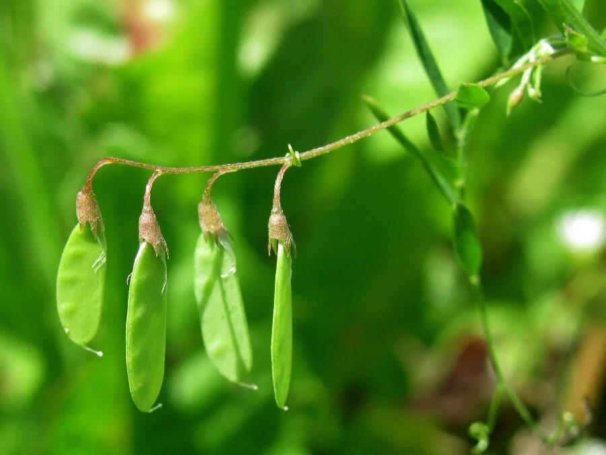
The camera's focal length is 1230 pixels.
**Question:** What is the length of the thin branching stalk at (316, 150) at its widest or tallest, whichever is longer (centimetres)? Reply in plain English.
**Answer:** Measured along its longest side, the thin branching stalk at (316, 150) is about 3.7 cm.

**Question:** I need the width of the curved green pod at (146, 326). Give it in centimetres. Reply in plain English.
**Answer:** From the image, the width of the curved green pod at (146, 326) is estimated at 0.3 cm.

**Question:** Now find how far the hanging seed pod at (281, 298) is from the brown dried calyx at (151, 231). Give it in centimetres. Reply in plain English.
**Answer:** A string stretched from the brown dried calyx at (151, 231) to the hanging seed pod at (281, 298) would measure 1.1 cm.

**Question:** longest dimension the hanging seed pod at (281, 298)
Give it in centimetres. Reply in plain English.
**Answer:** The maximum extent of the hanging seed pod at (281, 298) is roughly 1.8 cm.

**Question:** What length does the curved green pod at (146, 326) have (centimetres)? Reply in plain English.
**Answer:** Measured along its longest side, the curved green pod at (146, 326) is about 1.2 cm.

